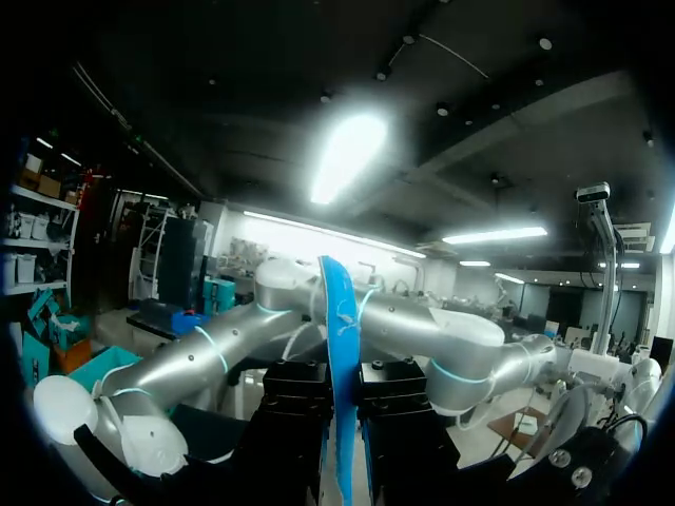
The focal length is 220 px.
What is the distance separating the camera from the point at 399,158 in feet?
9.329

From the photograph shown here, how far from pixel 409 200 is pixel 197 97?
13.945ft

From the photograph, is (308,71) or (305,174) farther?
(305,174)

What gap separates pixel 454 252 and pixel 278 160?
5.057 meters

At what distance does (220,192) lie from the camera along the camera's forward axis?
527.0 centimetres

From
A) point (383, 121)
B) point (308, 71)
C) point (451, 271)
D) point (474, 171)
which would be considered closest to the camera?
point (308, 71)

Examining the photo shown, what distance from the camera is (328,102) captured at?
2.154 m

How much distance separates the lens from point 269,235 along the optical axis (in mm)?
6006

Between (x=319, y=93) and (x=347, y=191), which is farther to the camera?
(x=347, y=191)

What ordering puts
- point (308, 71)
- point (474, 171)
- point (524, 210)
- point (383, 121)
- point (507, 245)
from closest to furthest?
point (308, 71)
point (383, 121)
point (474, 171)
point (524, 210)
point (507, 245)

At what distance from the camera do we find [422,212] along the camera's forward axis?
4.790 m

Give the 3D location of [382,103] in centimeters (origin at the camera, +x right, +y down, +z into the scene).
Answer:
(42.9, -175.6, 203.7)

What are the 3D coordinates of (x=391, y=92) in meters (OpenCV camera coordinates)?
(0.501, -1.764, 1.821)

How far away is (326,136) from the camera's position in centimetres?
266.9

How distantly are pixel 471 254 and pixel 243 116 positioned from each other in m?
6.404

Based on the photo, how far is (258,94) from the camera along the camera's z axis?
78.92 inches

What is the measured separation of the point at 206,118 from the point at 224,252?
13.729 feet

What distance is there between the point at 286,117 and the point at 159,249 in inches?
117.83

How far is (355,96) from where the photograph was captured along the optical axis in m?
1.991

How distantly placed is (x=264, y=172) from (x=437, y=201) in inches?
144.58

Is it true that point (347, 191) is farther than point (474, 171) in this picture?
Yes

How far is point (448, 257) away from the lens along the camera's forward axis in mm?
6133

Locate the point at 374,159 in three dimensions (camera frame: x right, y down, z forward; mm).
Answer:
(452, -1472, 3027)
